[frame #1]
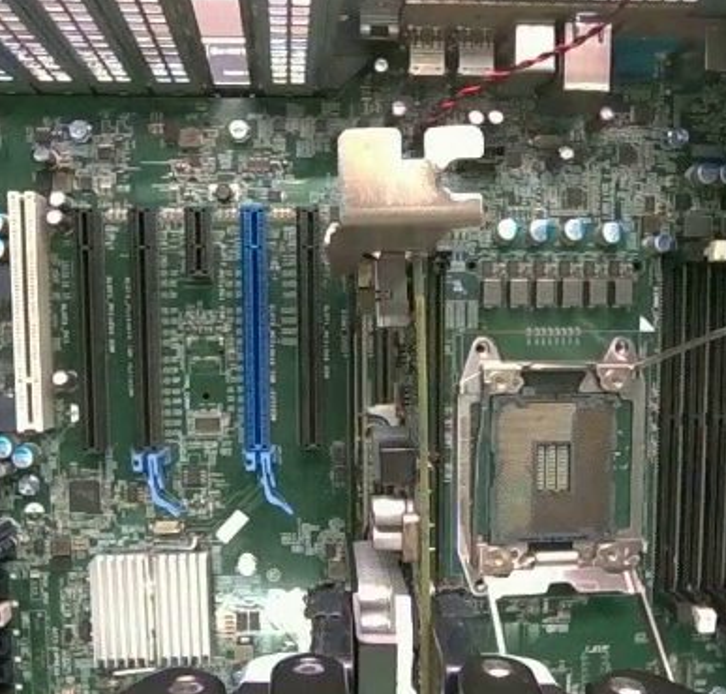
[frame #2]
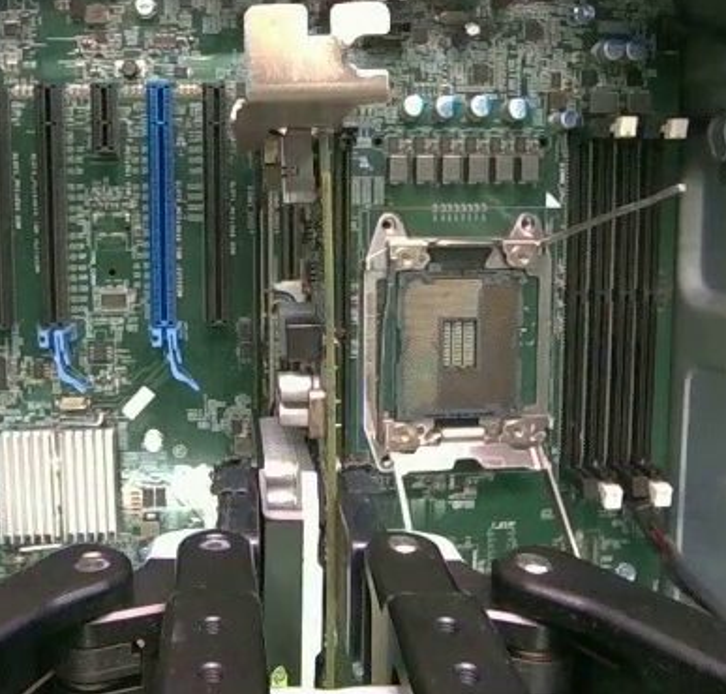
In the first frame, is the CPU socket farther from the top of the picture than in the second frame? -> yes
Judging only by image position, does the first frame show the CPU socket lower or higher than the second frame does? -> lower
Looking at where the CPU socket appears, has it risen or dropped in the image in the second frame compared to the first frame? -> risen
